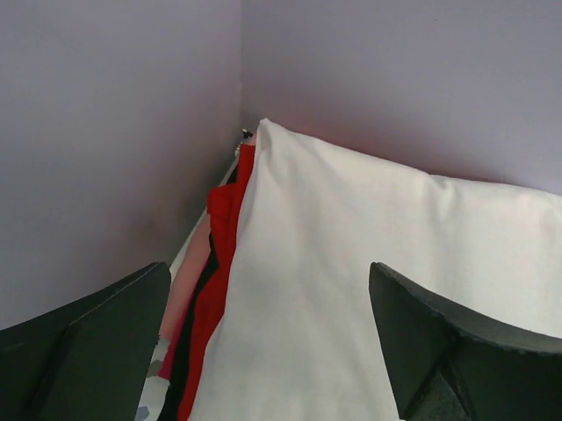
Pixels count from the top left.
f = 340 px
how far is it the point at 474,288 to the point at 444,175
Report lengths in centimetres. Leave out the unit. 9.7
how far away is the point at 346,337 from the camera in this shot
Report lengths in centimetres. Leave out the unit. 21.3
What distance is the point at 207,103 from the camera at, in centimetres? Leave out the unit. 25.3
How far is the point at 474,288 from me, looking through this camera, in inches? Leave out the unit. 9.0
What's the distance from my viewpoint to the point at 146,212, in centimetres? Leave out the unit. 23.5
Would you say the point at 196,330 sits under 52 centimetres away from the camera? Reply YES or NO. YES
